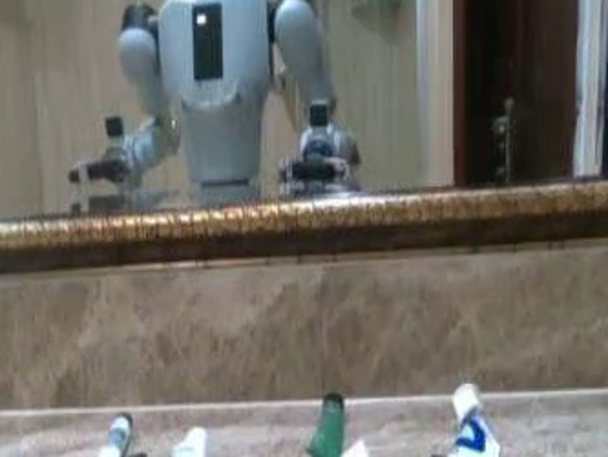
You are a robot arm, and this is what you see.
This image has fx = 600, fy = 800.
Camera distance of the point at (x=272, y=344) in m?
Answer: 0.687
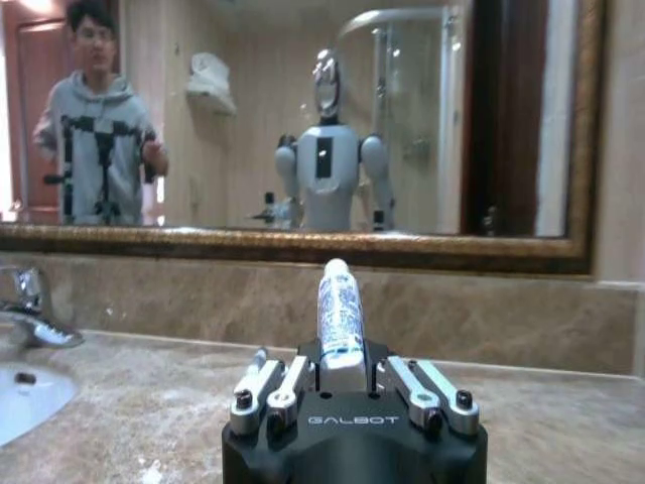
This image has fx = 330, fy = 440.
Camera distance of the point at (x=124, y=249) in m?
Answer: 0.701
